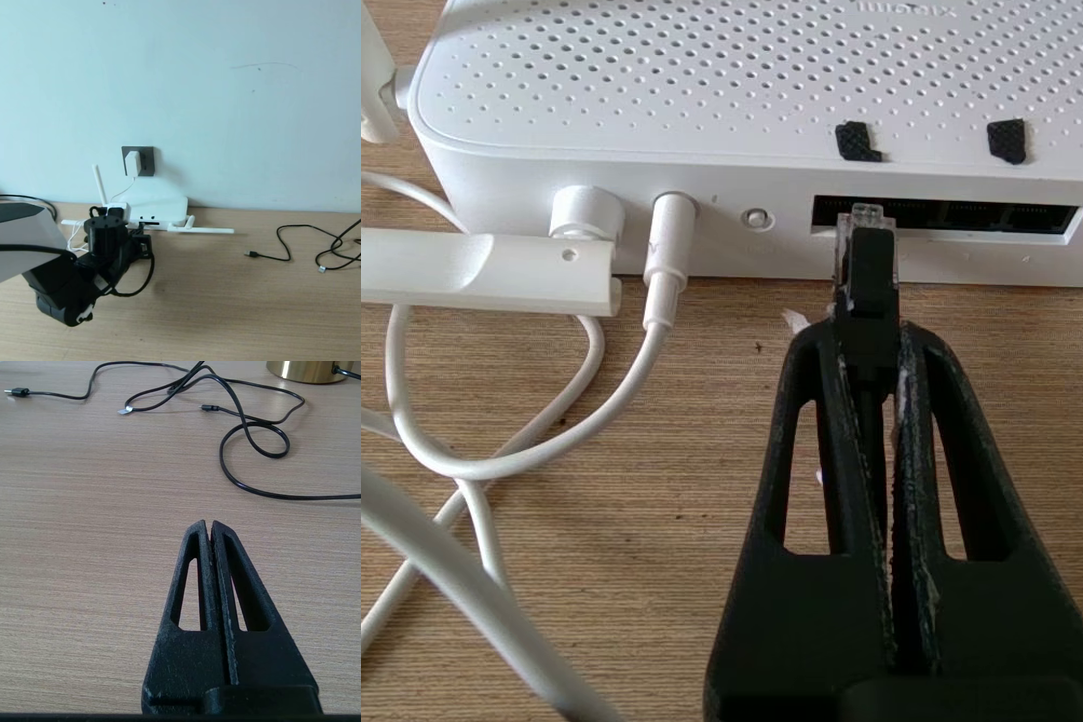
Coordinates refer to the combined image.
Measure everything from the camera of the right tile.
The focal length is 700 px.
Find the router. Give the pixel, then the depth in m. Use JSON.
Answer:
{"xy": [892, 75], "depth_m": 0.145}

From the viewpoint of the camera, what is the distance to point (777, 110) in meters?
0.140

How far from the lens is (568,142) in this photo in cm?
13.8

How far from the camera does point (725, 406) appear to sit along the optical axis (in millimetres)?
146

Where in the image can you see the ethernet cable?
(863, 260)

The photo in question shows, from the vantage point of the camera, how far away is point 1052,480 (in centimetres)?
13.2

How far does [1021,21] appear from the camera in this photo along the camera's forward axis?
15.3cm

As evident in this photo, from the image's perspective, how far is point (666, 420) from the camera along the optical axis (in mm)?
145

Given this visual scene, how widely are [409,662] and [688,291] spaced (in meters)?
0.089

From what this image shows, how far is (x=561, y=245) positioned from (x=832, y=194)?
5.2 cm

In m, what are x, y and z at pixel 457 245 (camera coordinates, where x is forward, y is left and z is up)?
(0.134, 0.047, 0.021)

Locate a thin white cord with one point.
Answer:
[440, 453]

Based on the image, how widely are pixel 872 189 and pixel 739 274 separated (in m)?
0.037

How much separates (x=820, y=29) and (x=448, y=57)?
3.05 inches

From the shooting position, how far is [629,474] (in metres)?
0.139

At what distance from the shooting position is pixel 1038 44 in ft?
0.490

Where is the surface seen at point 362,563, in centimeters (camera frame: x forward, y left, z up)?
(13.2, 6.3, -3.6)

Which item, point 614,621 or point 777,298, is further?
point 777,298

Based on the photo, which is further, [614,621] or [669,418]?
[669,418]
